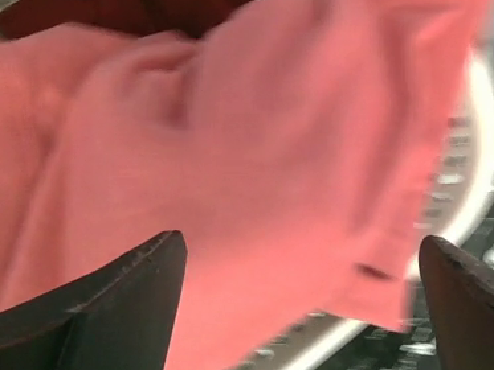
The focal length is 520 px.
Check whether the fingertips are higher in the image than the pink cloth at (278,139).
No.

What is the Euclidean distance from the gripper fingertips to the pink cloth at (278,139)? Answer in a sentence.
The pink cloth lies roughly 6.4 cm from the fingertips.

